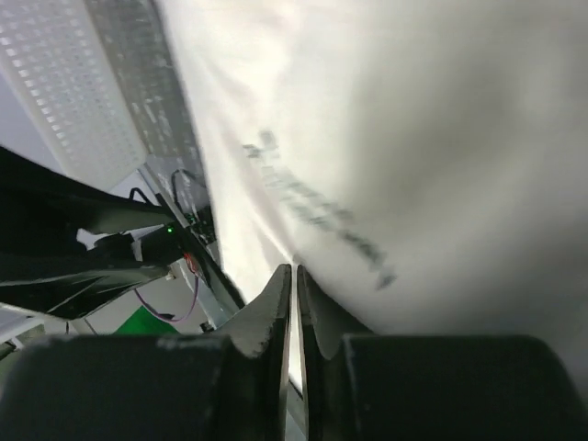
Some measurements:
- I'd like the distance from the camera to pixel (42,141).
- Somewhere near 0.683 metres.
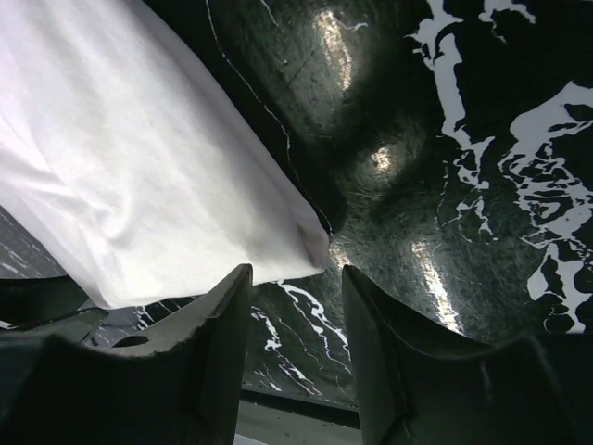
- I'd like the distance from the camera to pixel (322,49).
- Somewhere near 0.110 metres.
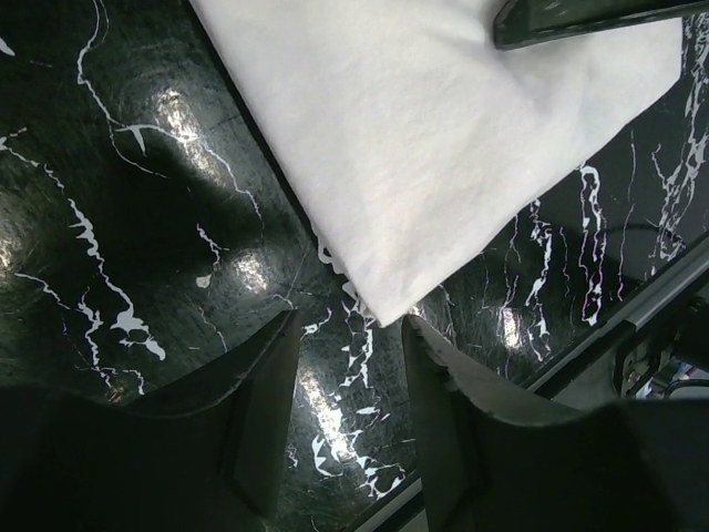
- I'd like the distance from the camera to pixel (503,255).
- Somewhere near 0.263 metres.
